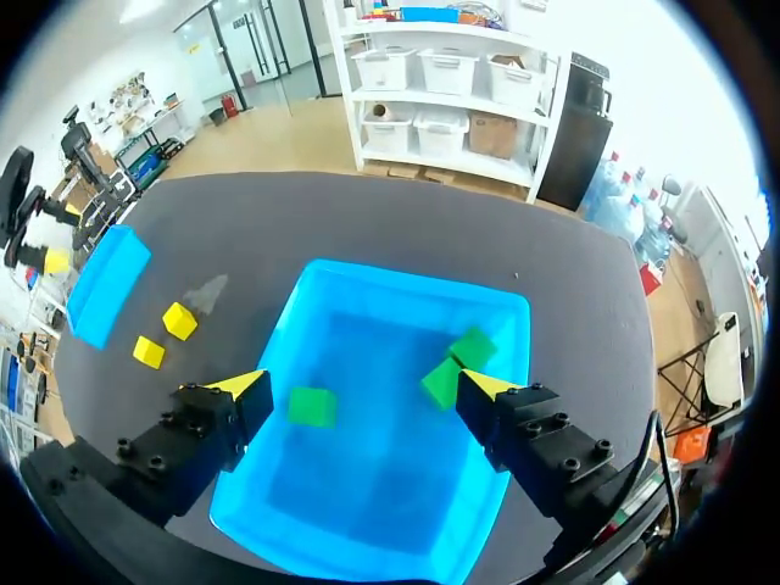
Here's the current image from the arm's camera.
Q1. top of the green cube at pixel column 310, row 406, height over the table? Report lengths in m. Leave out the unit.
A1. 0.037

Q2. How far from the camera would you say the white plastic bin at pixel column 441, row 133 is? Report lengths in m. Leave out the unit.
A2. 1.164

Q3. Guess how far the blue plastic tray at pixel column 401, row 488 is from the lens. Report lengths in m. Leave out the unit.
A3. 0.156

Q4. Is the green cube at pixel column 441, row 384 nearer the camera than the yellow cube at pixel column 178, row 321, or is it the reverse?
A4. green cube

